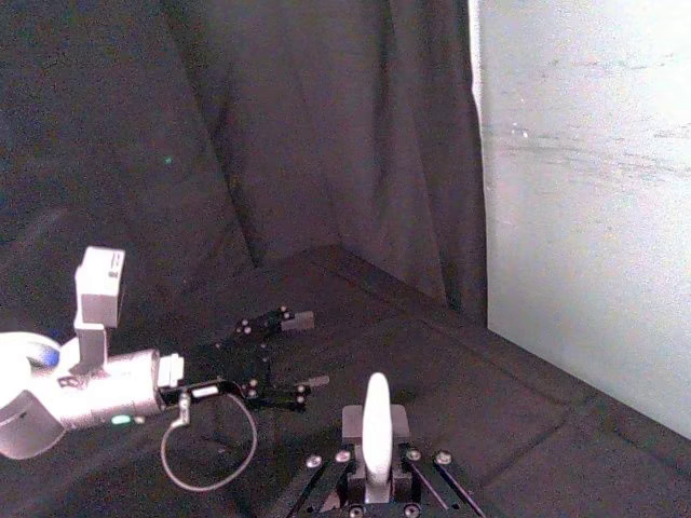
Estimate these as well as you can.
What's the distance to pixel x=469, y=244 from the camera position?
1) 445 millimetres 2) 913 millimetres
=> 2
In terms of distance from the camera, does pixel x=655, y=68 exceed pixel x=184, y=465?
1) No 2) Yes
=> 2
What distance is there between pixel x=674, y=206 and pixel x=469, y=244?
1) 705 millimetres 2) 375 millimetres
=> 2
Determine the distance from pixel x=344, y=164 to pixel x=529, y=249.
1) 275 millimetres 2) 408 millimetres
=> 2
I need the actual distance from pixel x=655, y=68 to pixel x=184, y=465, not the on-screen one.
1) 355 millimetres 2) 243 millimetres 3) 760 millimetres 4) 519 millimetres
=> 3
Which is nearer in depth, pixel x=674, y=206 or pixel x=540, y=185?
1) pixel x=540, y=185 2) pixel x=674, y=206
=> 2
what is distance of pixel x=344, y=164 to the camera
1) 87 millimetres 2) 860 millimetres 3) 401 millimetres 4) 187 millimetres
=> 2
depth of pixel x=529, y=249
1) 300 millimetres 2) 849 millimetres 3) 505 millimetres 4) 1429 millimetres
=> 2
